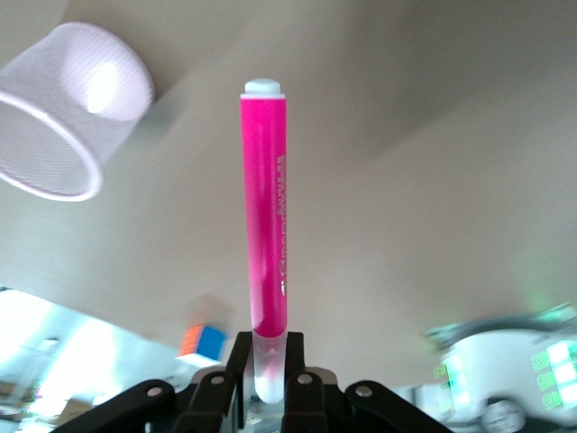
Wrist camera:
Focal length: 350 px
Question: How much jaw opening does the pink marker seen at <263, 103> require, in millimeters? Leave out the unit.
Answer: 14

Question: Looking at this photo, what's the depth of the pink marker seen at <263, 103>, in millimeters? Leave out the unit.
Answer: 111

